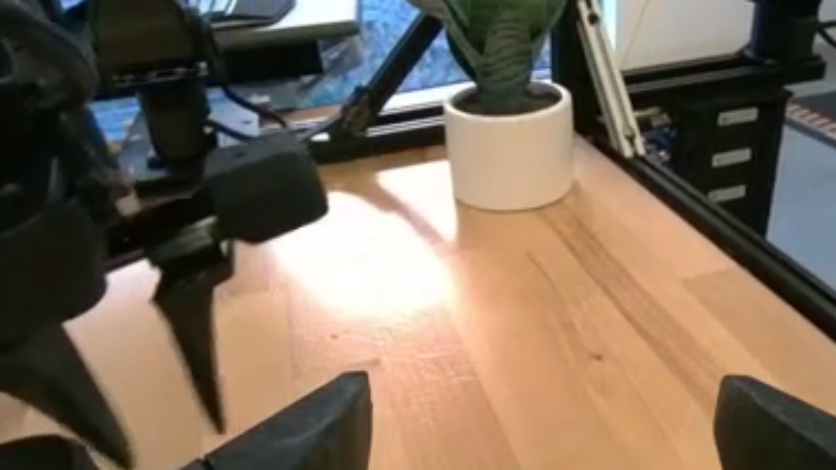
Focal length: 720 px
Prompt: I need the distance from the fingertips to the white pot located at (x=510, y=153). A rough figure will do.
Response: 426 millimeters in a straight line.

